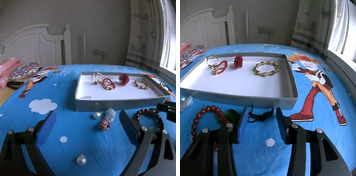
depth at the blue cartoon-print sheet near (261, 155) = 3.3 inches
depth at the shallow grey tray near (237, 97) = 4.6 inches
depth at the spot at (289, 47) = 16.8 inches
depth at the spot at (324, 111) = 5.4 inches
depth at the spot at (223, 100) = 5.0 inches
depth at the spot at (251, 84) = 7.0 inches
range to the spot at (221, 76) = 7.7 inches
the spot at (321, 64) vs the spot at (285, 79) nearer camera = the spot at (285, 79)
